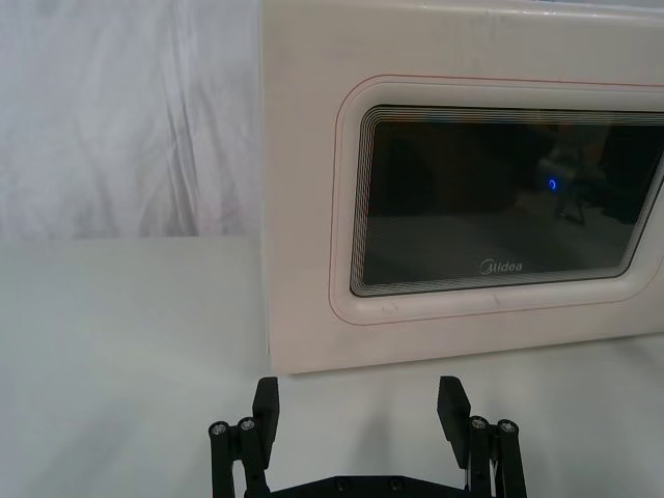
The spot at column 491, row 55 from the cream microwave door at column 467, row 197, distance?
about 3.3 inches

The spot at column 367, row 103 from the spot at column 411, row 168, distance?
about 2.0 inches

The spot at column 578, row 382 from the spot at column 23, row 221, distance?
about 26.8 inches

